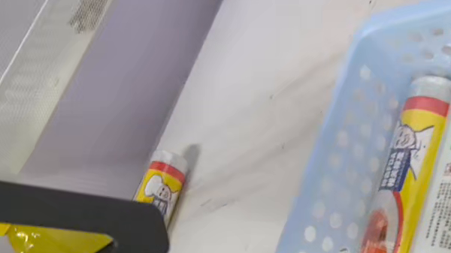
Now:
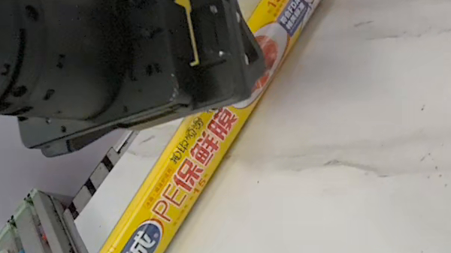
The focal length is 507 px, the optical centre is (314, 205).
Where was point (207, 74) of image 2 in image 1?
moved
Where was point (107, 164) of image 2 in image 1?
out of view
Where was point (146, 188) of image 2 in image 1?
out of view
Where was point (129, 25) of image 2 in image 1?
moved
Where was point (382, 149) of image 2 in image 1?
out of view
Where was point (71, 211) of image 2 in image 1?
out of view
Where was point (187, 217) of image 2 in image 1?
out of view
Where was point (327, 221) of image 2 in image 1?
out of view
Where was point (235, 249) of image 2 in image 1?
out of view
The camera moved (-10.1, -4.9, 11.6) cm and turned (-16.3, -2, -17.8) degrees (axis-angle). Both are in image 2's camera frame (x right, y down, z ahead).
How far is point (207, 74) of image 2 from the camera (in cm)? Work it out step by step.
Match in image 1: it moved, so can't triangulate
Depth by eye ≈ 25.5 cm
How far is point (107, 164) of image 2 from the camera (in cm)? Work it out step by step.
Match in image 1: out of view, so can't triangulate
Depth by eye ≈ 53.7 cm
